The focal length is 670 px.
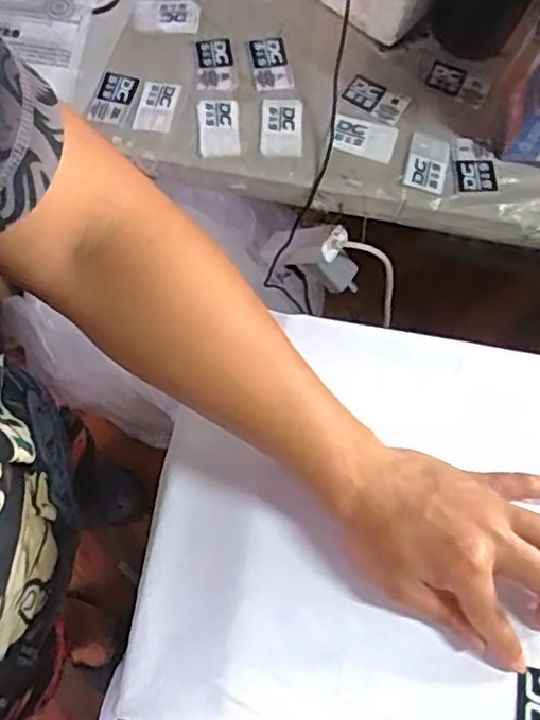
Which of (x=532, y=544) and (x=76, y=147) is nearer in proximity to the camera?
(x=76, y=147)

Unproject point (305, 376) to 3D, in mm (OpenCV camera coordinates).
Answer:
(18, 10, 388)

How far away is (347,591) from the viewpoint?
434mm

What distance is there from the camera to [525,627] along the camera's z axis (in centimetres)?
44.1

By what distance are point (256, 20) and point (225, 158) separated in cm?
19.8

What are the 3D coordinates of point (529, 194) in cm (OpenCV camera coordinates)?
(25.3, -16.4, 69.9)

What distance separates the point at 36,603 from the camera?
0.490 m

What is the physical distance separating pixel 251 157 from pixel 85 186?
40.9cm

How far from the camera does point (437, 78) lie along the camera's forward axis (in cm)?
73.3

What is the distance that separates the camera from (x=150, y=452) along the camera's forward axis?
4.155 feet

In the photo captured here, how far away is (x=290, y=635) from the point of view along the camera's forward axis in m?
0.423

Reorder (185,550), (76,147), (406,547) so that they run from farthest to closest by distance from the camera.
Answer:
(185,550), (406,547), (76,147)

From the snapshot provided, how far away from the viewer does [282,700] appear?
409 mm

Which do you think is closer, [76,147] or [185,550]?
[76,147]

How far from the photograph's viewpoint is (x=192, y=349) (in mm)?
350

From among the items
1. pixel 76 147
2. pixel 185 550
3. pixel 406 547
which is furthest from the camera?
pixel 185 550

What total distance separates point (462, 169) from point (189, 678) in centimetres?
54.4

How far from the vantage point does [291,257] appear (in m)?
0.795

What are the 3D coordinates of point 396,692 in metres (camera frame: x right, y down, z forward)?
(0.074, 0.203, 0.417)

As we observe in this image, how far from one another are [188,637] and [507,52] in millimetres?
654

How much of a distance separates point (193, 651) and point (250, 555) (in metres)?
0.070

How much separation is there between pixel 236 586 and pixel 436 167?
1.530 feet
